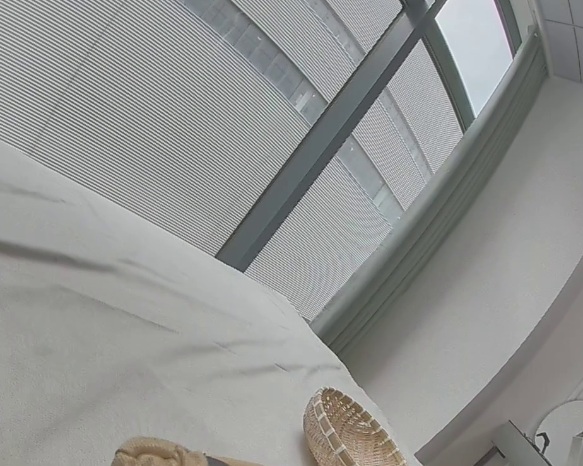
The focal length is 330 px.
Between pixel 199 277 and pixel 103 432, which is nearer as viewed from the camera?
pixel 103 432

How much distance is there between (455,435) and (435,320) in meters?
0.862

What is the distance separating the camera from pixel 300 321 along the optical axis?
148.5 cm

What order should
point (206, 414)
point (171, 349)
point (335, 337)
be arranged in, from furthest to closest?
point (335, 337) → point (171, 349) → point (206, 414)

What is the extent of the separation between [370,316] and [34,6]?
7.270ft

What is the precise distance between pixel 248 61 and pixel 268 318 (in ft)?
3.276

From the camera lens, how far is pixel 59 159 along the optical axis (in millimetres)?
958

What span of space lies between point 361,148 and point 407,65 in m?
0.510

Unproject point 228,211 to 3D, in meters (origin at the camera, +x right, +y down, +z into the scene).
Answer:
(-0.283, -0.103, 1.508)

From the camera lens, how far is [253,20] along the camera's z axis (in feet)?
3.994

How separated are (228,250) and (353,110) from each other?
2.815ft

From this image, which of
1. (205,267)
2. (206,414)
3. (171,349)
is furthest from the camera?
(205,267)

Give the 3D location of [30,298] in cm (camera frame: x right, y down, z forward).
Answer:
(-32.6, 7.5, 32.0)

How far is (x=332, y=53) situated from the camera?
149.3cm

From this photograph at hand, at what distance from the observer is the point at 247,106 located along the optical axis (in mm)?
1352

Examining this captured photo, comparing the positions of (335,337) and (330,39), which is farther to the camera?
(335,337)

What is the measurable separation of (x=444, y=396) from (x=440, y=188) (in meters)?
1.168

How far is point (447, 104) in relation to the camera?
6.385 feet

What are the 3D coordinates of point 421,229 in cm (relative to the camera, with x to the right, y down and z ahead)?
(76.5, -3.3, 197.9)

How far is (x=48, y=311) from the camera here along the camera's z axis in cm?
33.1

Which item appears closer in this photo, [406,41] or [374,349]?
[406,41]

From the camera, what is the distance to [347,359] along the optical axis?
2129mm

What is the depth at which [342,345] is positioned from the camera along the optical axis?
6.678 feet
